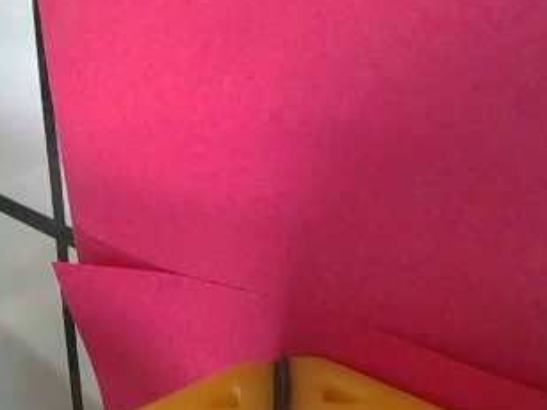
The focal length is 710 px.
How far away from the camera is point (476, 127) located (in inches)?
2.71

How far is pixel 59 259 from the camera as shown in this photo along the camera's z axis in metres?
0.13

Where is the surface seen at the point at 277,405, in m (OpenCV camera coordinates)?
(0.000, 0.022, 0.079)

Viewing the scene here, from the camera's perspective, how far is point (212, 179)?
0.319 feet

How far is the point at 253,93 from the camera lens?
0.09 m

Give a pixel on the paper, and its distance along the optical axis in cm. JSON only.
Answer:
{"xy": [376, 9], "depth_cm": 7.3}

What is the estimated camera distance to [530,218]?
0.223 ft

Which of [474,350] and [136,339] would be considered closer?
[474,350]

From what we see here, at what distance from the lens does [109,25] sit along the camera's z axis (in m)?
0.10

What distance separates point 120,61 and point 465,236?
5.8 centimetres

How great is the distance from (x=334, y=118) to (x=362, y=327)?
0.084 feet

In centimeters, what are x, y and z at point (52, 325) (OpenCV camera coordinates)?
(-4.4, 2.4, 14.3)

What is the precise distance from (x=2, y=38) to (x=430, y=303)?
9.3cm

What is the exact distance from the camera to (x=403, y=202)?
3.04 inches

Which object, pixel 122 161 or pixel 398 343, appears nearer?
pixel 398 343

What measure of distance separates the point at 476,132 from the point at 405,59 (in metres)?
0.01

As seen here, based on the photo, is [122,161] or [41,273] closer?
[122,161]

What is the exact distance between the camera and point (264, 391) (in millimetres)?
82
